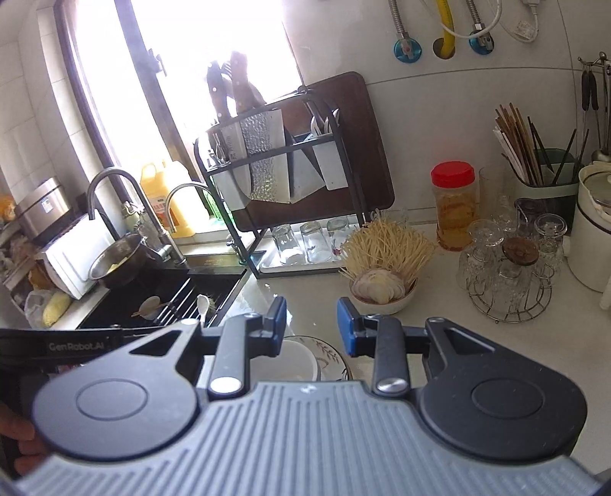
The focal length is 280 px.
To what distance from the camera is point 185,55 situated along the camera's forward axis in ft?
2.217

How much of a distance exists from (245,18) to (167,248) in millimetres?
722

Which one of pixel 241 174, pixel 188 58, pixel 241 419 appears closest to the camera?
pixel 241 419

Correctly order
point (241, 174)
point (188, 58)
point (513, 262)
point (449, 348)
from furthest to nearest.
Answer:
point (188, 58)
point (241, 174)
point (513, 262)
point (449, 348)

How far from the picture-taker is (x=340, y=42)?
47.9 cm

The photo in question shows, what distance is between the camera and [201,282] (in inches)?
32.38

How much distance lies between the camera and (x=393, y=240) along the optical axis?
0.466 meters

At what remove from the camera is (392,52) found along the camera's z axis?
18.03 inches

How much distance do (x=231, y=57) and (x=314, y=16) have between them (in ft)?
0.687

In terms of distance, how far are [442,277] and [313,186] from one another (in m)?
0.308

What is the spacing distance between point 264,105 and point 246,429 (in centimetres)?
48.5

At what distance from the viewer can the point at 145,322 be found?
0.939 meters

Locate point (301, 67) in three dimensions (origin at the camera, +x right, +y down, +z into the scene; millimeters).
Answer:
(-17, -361, 535)

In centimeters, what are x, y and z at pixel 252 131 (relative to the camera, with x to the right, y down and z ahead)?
(-10.2, -18.7, 48.4)

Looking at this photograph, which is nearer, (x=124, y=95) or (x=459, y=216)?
(x=459, y=216)

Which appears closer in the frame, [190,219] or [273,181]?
[273,181]

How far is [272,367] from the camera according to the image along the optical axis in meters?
0.394

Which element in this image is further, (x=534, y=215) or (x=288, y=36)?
(x=288, y=36)

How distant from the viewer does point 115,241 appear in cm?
103.3

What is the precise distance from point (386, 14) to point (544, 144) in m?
0.431

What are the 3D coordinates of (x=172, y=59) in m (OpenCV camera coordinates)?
(-0.441, -0.563, 0.703)

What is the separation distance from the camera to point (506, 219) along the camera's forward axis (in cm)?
38.2

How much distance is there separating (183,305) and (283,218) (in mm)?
430
